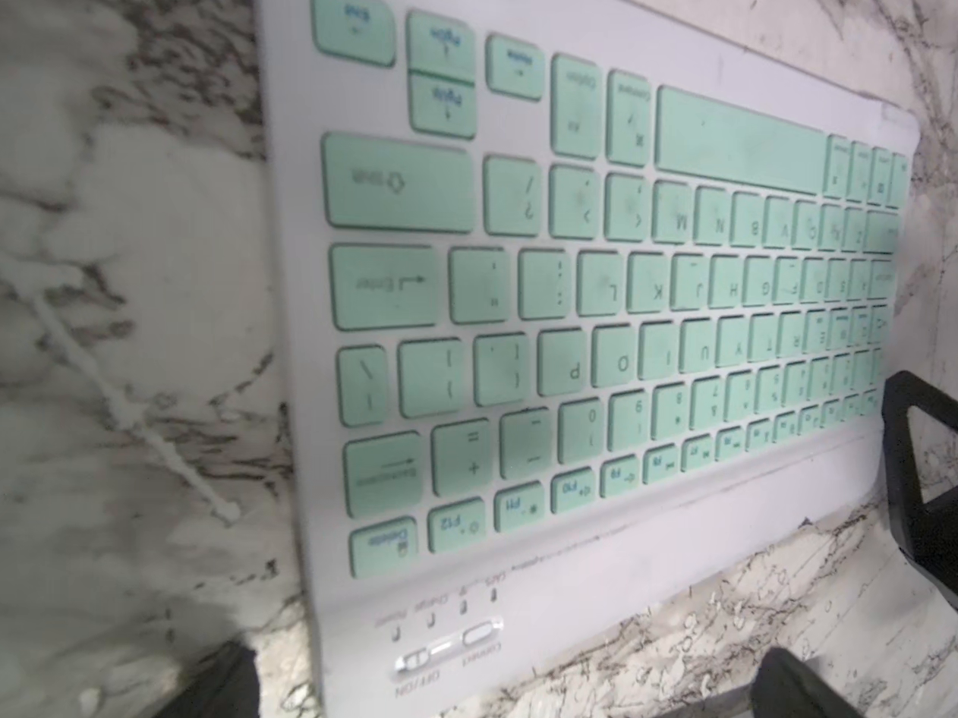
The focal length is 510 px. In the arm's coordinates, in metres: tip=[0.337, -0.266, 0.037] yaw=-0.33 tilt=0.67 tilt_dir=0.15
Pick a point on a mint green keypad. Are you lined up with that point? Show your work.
Mint green keypad: at (575, 197)
Going straight down, the gripper lands at: (437, 608)
Gap right in the image ≈ 0.036 m
Gap up in the image ≈ 0.085 m
Image right, in the arm's axes = (cos(yaw), sin(yaw)) = (cos(-0.33), sin(-0.33)) = (0.946, -0.324)
Image up, in the arm's axes = (-sin(yaw), cos(yaw)) = (0.324, 0.946)
Move = gap right × image right + gap up × image up = 0.036 × (0.946, -0.324) + 0.085 × (0.324, 0.946) = (0.062, 0.069) m
Target = tip + move = (0.337, -0.266) + (0.062, 0.069) = (0.399, -0.197) m
Length of the move = √(0.062² + 0.069²) = 0.093 m
Lined up (within 0.02 m)? 0.093 ≥ 0.02, so no
